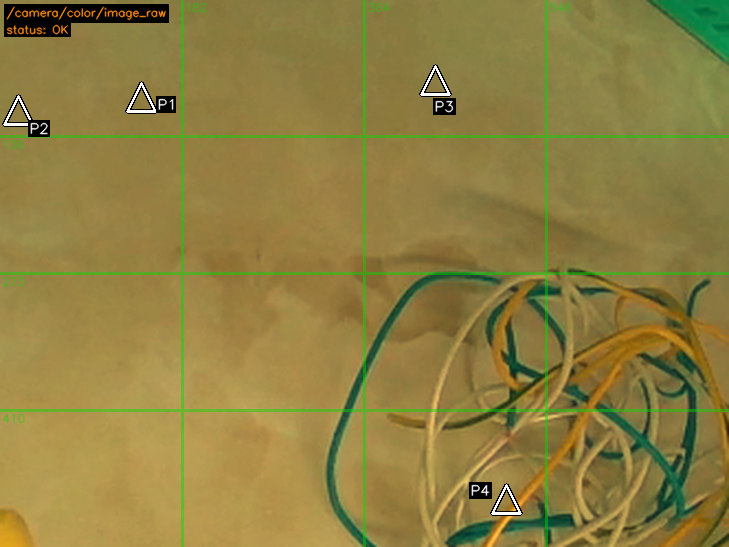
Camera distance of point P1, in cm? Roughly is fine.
18
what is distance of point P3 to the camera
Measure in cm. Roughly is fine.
22
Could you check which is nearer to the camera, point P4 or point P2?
point P2
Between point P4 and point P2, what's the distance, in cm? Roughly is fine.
15
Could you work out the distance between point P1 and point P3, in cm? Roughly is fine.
8
